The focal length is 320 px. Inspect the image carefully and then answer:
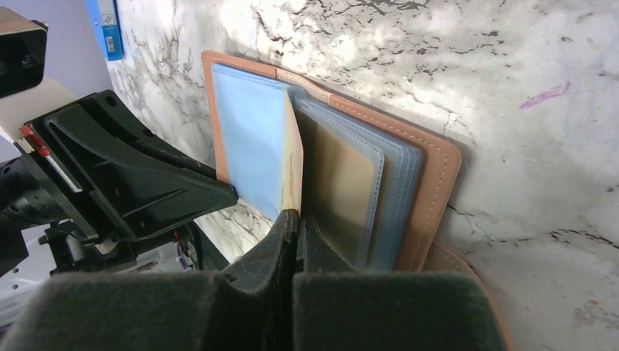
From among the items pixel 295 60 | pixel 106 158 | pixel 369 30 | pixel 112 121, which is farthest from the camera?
pixel 112 121

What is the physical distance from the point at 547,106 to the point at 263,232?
203mm

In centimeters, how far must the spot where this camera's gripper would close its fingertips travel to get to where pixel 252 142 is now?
6.2

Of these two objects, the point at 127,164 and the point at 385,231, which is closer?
the point at 385,231

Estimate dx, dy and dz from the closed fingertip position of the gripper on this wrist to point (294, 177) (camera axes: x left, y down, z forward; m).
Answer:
(0.003, -0.019, 0.000)

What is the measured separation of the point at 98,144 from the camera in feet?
0.65

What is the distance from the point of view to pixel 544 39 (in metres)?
0.08

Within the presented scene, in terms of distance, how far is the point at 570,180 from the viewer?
8.1 centimetres

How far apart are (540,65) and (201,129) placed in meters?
0.26

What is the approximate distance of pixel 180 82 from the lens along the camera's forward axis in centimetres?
28.6

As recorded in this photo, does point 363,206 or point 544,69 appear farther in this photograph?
point 363,206

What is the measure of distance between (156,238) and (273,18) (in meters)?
0.38

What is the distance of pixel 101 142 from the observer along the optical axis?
0.20 metres

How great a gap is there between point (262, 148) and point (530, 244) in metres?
0.13

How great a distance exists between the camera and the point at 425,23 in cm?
9.8

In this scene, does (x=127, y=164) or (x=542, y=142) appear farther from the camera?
(x=127, y=164)

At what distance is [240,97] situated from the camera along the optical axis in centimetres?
17.4

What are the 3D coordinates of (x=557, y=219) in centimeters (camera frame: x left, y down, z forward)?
(-6.8, 1.2, 8.6)

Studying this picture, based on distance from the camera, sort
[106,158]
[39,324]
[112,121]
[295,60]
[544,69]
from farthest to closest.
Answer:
[112,121] → [106,158] → [295,60] → [544,69] → [39,324]

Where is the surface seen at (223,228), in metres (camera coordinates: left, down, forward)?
(0.090, 0.052, 0.325)

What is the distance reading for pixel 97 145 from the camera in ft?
0.65

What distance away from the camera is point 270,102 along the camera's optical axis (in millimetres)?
160

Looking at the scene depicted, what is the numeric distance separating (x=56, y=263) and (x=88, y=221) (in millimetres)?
234

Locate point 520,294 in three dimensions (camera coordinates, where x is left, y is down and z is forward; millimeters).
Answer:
(-68, 38, 101)

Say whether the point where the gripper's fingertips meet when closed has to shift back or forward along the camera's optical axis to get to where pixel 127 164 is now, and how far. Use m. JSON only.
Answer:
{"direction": "forward", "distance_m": 0.052}

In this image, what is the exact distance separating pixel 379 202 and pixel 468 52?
5.9 centimetres

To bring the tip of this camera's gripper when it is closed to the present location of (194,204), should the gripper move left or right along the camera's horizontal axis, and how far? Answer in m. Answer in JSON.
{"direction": "left", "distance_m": 0.078}
